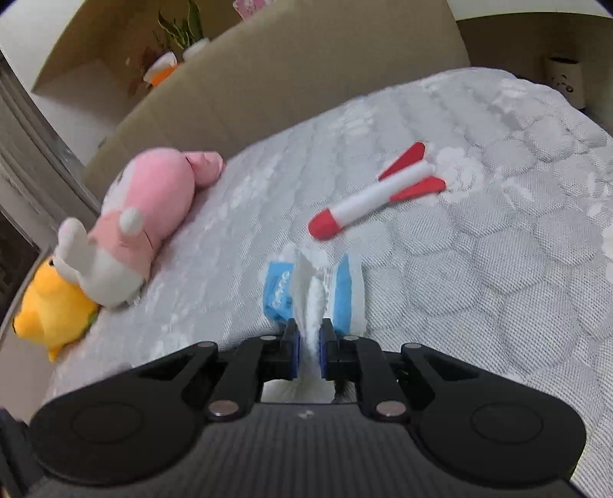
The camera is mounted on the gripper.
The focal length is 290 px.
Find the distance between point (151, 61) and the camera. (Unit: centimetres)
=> about 97.1 cm
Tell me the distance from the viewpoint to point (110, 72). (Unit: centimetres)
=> about 96.7 cm
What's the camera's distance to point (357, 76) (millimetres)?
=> about 630 mm
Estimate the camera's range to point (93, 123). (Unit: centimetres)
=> about 93.7 cm
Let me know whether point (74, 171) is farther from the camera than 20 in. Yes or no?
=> yes
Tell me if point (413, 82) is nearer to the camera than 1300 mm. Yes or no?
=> yes
